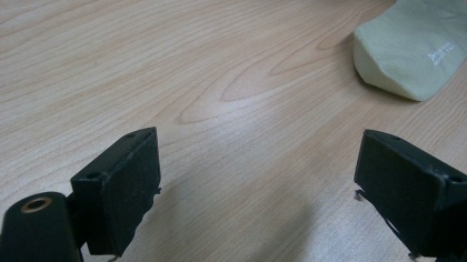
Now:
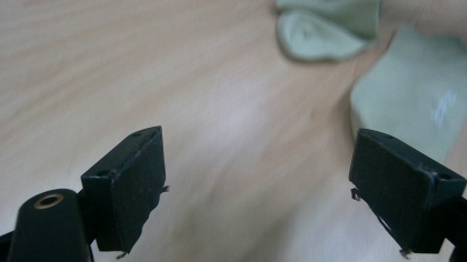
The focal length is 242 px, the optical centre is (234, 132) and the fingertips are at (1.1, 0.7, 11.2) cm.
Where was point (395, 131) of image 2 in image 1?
[394, 62]
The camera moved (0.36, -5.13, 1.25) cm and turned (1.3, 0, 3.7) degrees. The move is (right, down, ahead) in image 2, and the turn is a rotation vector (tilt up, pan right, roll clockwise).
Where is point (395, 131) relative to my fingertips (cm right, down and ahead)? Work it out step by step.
In image 1: (394, 62)
Lens distortion: small
Corrected for the turn = (394, 62) rotated by (-1.3, 0, -3.7) degrees = (388, 58)
Shift in y = 58 - 131 = -73 px
Pixels from centre = 58 - 132 = -74 px
Depth = (focal length * move down - pixels from centre * move ahead) / shift = (242 * (-5.13) - (-74) * 1.25) / (-73) = (-1241.46 - (-92.5)) / (-73) = -1148.96 / (-73) = 15.7 cm
Right of the camera = (x - centre x) * depth / focal length = (395 - 234) * 15.7 / 242 = 10.4 cm
Down from the camera = (y - centre y) * depth / focal length = (131 - 132) * 15.7 / 242 = -0.1 cm
From the fingertips = (right, down, depth) - fingertips = (10.4, -0.1, 15.7) - (1.1, 0.7, 11.2) = (9.3, -0.8, 4.5) cm
Would closing now pinch that exact spot? no
